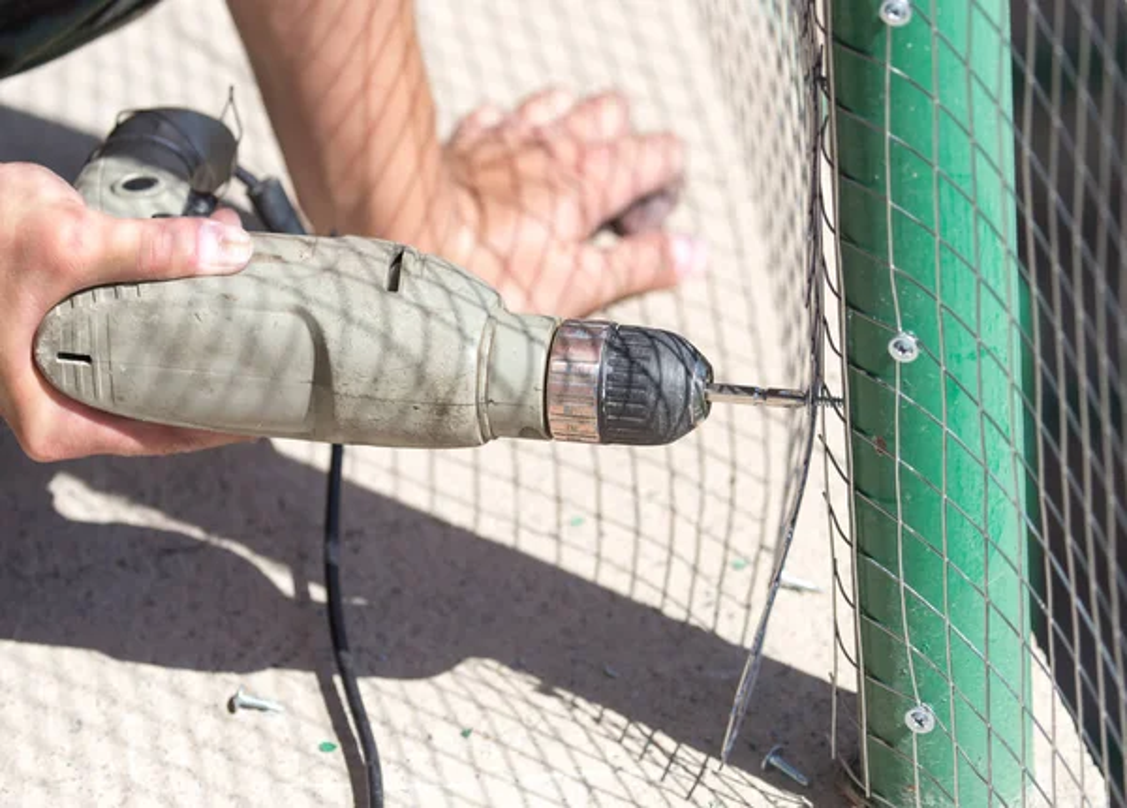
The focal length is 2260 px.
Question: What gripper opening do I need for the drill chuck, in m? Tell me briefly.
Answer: Roughly 0.042 metres.

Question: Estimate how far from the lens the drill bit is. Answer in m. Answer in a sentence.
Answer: The depth is 0.840 metres.

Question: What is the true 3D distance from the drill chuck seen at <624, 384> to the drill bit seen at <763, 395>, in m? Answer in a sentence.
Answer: I'd say 0.061 metres.

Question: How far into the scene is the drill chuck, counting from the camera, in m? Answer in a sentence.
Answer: I'd estimate 0.810 metres.

